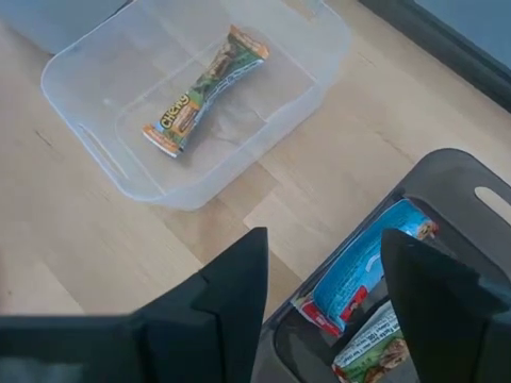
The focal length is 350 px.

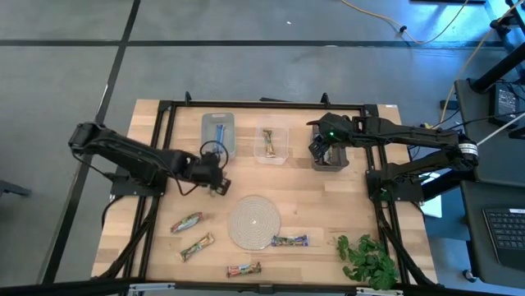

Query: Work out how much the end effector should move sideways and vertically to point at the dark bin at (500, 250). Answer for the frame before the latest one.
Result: Right 15.7 cm; down 8.3 cm.
